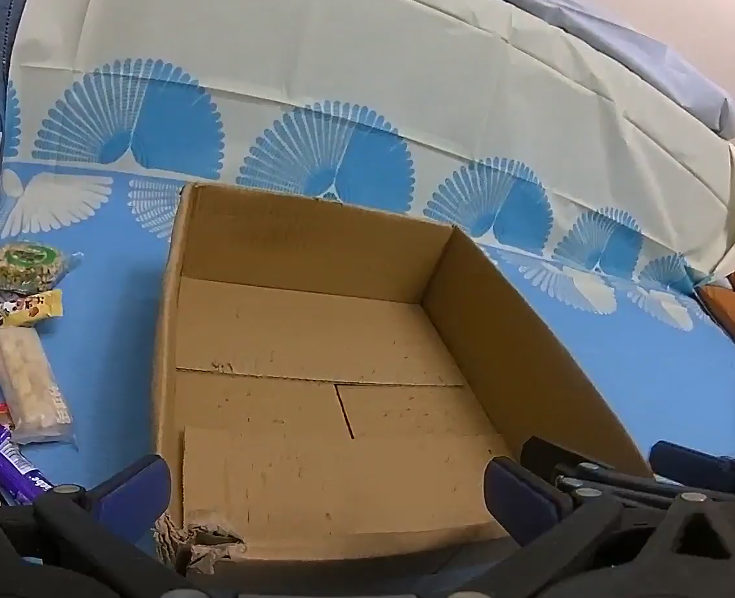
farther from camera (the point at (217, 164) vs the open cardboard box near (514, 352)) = The point at (217, 164).
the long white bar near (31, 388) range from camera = 28 centimetres.
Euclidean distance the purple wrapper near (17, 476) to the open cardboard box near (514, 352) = 39 centimetres.
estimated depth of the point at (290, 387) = 38 centimetres.
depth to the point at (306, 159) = 69 centimetres.
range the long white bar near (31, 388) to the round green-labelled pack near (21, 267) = 16 centimetres.
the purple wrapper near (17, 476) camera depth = 22 centimetres.
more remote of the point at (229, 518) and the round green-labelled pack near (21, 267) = The round green-labelled pack near (21, 267).
